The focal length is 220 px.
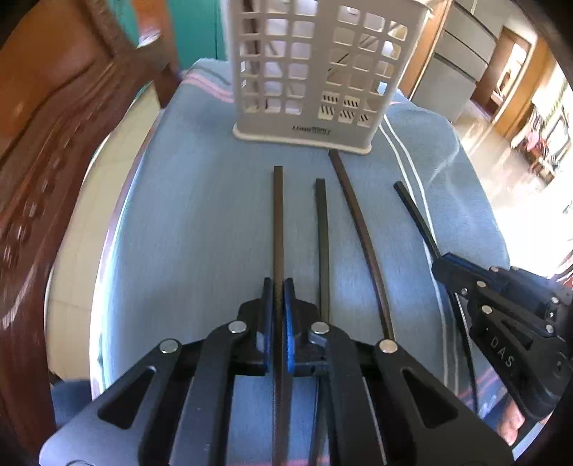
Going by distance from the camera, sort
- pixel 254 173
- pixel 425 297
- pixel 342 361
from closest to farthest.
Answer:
1. pixel 342 361
2. pixel 425 297
3. pixel 254 173

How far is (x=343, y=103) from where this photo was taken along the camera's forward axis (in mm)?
137

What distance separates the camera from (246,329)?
7.8cm

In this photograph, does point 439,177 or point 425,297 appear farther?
point 439,177

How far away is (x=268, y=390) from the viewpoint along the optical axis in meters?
0.092

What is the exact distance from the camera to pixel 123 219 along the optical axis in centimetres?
11.7

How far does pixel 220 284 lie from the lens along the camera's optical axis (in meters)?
0.118

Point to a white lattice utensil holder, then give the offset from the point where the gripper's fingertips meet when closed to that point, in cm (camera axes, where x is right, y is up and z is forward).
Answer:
(304, 72), offset (1.8, 14.0, -1.3)

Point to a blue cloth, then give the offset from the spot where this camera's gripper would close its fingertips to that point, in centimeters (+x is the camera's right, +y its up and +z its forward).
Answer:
(201,222), offset (-4.9, 4.0, 0.3)

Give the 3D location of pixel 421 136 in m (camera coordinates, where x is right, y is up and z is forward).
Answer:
(0.167, 0.110, 0.198)

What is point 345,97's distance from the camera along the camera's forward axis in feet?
0.433

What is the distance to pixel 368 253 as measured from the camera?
0.134m

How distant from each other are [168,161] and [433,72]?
67.31 inches

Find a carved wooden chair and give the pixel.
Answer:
[54,151]

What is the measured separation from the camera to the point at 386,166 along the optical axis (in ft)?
0.586

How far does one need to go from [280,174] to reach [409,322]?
138mm

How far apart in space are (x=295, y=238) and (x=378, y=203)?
0.245 feet

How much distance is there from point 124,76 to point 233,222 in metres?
0.143

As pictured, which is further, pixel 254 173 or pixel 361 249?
pixel 254 173

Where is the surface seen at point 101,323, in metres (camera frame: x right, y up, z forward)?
(-0.099, -0.052, 0.086)
